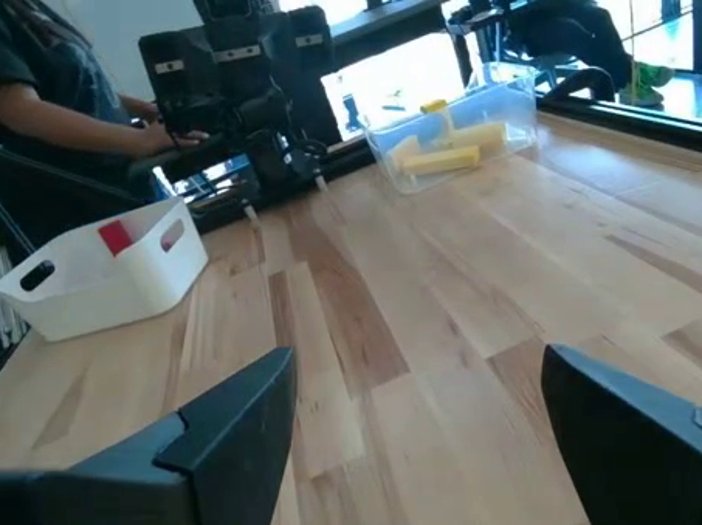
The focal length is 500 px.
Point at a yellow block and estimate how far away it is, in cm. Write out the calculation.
Position in the image: (451, 160)
Opposite edges: (403, 167), (479, 155)
Span in pixels = sqrt((479 - 403)^2 + (167 - 155)^2) = 77 px
True span: about 9.2 cm
Depth = focal length * true span / span in pixels = 500 * 9.2 / 77 = 59.7 cm
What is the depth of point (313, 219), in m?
0.625
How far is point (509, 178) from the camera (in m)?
0.537
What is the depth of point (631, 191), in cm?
43.3
